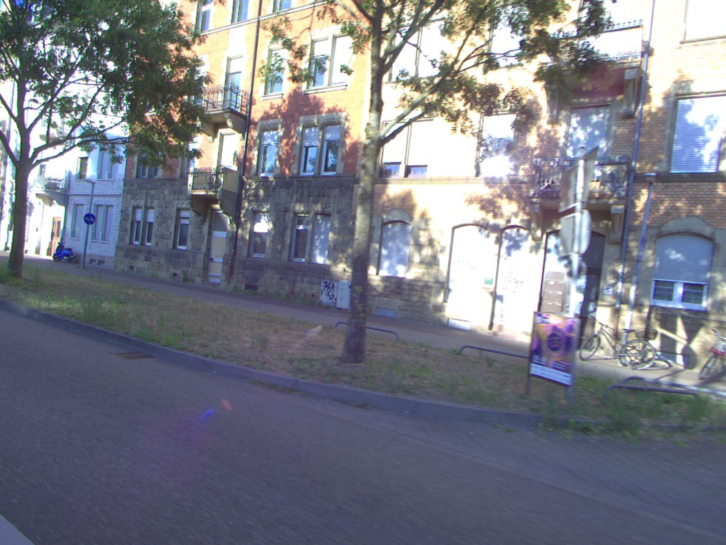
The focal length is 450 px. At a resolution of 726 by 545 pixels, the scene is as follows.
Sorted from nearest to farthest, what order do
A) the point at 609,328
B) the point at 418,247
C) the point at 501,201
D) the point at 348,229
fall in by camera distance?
the point at 609,328 < the point at 501,201 < the point at 418,247 < the point at 348,229

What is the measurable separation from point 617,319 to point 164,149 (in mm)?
16513

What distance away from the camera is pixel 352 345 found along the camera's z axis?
6799mm

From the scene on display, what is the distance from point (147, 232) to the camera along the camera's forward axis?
24.6 m

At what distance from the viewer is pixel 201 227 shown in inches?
866

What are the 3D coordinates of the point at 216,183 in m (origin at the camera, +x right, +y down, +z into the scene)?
(-7.05, -4.11, 21.73)

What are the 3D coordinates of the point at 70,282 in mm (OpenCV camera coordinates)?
(-10030, 340, 15438)

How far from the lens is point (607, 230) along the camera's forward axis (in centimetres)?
1287

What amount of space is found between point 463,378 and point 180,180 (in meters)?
20.0

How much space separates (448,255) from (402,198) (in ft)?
8.98

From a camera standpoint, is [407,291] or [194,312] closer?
[194,312]

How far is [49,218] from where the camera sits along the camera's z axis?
29.7 metres

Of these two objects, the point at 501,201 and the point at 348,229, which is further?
the point at 348,229

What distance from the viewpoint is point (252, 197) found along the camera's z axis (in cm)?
2028

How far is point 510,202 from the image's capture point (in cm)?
1435

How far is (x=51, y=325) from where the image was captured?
8.56 m

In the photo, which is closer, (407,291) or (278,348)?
(278,348)

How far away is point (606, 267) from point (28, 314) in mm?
14277

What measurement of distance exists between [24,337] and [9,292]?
17.8ft

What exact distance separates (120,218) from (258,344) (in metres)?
22.0

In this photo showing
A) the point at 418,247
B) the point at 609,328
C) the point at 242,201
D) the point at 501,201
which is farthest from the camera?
the point at 242,201

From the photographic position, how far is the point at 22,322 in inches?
330

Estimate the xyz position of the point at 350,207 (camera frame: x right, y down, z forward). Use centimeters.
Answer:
(-48, -243, 1750)
